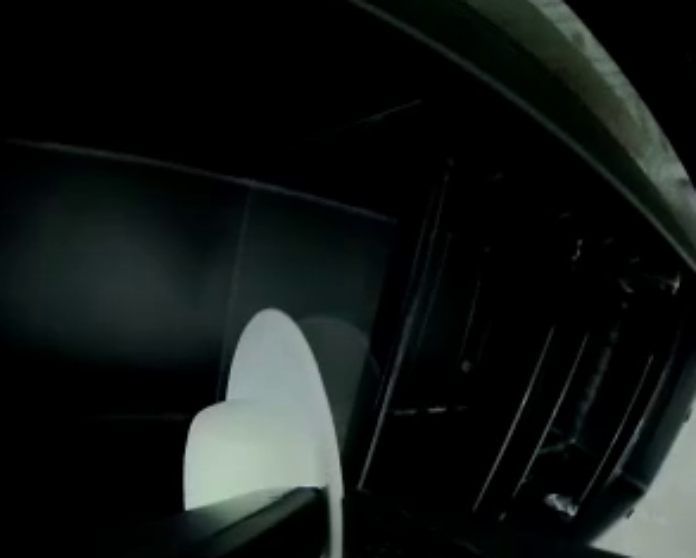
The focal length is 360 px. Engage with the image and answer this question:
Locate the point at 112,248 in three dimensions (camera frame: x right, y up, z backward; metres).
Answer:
(-0.174, 0.026, -0.238)

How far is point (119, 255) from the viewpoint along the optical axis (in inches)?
9.49

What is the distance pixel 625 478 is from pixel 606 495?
0.061 m

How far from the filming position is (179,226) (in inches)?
10.13

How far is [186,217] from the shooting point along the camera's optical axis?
0.258m

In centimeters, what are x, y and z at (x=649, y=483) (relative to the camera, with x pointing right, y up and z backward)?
(47.5, -30.1, -41.1)

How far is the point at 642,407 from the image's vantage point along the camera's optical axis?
38.1 cm

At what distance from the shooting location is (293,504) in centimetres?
8.6

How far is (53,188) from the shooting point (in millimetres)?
209

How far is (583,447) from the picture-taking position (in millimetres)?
472

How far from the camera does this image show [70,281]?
0.742 ft

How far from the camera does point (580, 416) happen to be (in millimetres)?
488

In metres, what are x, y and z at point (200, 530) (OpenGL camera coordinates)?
(-0.032, -0.054, -0.062)
